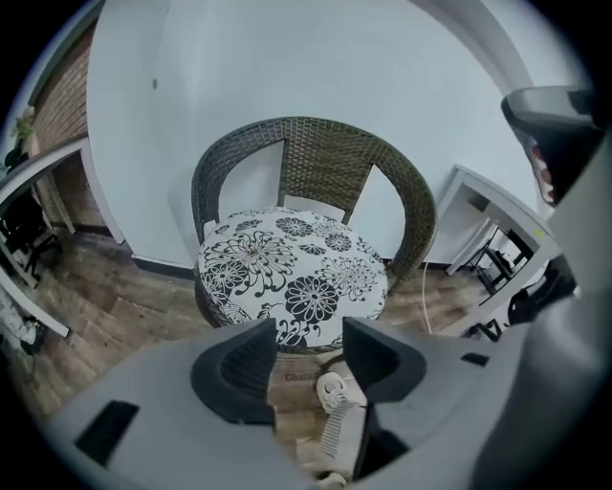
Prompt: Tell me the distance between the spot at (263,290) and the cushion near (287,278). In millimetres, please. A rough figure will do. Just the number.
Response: 42

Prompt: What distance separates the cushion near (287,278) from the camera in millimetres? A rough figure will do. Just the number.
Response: 223

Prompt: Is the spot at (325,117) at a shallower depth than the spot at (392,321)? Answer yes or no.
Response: yes

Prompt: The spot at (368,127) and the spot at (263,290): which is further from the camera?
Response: spot at (368,127)

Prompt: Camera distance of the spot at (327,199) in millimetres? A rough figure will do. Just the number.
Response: 456

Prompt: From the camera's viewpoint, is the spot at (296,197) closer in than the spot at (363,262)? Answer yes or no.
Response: no

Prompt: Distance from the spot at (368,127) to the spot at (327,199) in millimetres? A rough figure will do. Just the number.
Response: 302

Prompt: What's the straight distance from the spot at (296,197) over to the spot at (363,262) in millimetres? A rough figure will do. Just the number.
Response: 293

